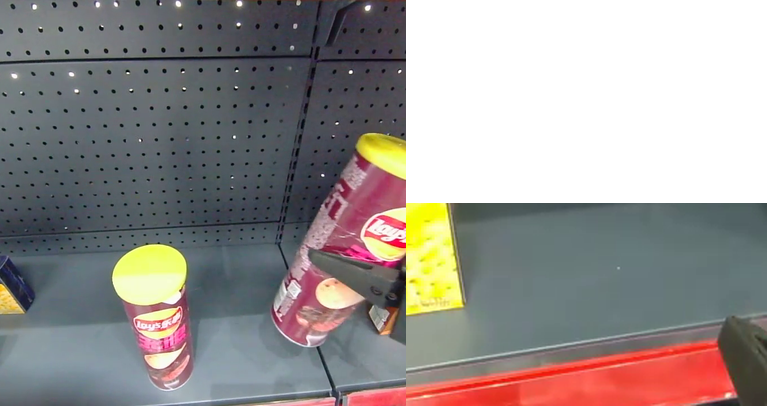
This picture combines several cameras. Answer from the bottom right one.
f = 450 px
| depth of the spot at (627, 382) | 26.2 centimeters |
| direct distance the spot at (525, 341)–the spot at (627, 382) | 6.5 centimeters |
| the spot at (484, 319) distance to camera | 25.3 centimeters |
